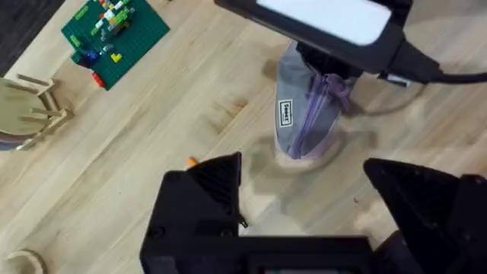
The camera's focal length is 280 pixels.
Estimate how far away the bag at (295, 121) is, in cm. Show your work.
True span ≈ 11.0 cm
Edges: (281, 149), (320, 73)
Apparent span = √((320 − 281)² + (149 − 73)²) = 85 px
Depth = focal length × true span ÷ apparent span = 280 × 11.0 ÷ 85 = 36.2 cm
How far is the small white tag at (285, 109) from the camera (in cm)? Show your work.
True span ≈ 3.7 cm
Edges: (285, 99), (286, 126)
Apparent span = √((286 − 285)² + (126 − 99)²) = 27 px
Depth = focal length × true span ÷ apparent span = 280 × 3.7 ÷ 27 = 38.4 cm
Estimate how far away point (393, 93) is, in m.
0.409
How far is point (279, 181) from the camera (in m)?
0.436
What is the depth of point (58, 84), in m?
0.531
